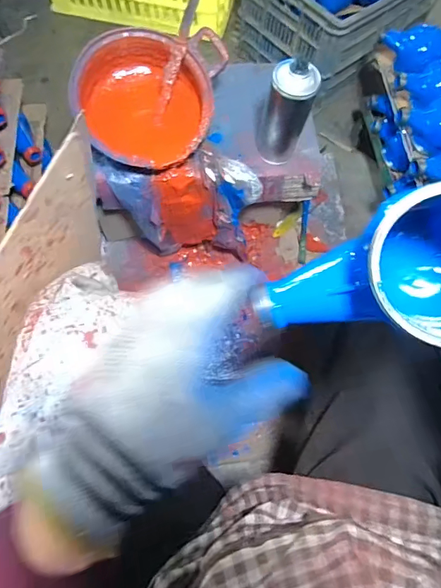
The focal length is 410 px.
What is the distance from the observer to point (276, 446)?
2.531ft

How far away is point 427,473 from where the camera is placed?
0.436m

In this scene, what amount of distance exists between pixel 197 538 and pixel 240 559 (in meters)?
0.050

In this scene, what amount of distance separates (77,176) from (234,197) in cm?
26.4

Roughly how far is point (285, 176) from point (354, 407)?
0.381m

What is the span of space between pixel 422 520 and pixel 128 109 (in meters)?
0.681

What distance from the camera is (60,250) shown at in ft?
1.570

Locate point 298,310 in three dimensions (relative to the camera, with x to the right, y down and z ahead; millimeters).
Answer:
(46, 9, 243)

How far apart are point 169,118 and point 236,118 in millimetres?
142

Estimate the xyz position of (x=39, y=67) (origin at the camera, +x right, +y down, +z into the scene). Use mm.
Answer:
(-493, -620, 1053)

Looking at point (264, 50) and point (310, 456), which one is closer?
point (310, 456)

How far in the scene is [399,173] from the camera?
82.1 cm

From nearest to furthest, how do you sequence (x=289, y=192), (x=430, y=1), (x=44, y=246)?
(x=44, y=246) < (x=289, y=192) < (x=430, y=1)

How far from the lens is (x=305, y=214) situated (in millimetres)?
914

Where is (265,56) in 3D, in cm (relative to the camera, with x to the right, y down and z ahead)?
(11.8, -62.2, 100.5)

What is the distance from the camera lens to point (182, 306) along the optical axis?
0.786 ft

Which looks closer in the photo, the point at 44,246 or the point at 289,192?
the point at 44,246

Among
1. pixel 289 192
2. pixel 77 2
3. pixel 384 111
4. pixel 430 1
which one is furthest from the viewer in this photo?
pixel 77 2

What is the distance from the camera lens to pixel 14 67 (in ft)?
3.354

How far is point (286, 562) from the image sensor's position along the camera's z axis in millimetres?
375

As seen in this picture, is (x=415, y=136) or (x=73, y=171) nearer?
(x=73, y=171)

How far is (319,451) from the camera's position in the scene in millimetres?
472

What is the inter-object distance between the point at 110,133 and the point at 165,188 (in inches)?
5.58
